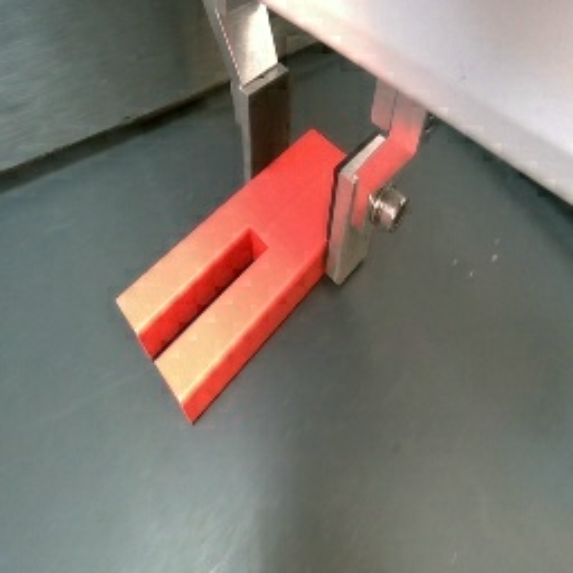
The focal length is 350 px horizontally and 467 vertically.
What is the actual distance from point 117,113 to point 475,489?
0.19 m

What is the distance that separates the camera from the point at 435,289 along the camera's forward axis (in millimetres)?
140

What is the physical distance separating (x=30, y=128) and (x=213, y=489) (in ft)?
0.48

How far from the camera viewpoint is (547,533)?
104 mm

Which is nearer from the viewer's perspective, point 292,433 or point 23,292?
point 292,433

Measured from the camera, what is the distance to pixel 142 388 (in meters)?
0.12

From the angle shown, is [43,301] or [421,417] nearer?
[421,417]

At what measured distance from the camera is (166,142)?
0.586 ft

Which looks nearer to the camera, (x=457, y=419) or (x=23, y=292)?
(x=457, y=419)

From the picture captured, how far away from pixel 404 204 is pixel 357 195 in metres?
0.02

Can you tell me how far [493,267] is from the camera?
0.14 meters

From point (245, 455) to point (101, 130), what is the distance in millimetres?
136

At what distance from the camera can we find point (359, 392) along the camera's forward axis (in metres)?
0.12

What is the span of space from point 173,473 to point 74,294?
2.77 inches

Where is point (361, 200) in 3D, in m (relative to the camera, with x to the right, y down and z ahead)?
(0.027, -0.022, 0.116)

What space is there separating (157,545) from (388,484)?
0.234ft

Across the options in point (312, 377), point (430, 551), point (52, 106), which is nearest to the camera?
point (430, 551)

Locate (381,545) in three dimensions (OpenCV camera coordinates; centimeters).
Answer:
(3.0, 5.7, 10.2)

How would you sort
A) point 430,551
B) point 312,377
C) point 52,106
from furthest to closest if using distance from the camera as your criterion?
point 52,106 → point 312,377 → point 430,551

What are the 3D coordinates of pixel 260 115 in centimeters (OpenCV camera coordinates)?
(-0.7, -5.1, 13.8)

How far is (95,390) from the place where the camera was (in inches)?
4.83

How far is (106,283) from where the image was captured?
142 mm

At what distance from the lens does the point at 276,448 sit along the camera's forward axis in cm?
11.4
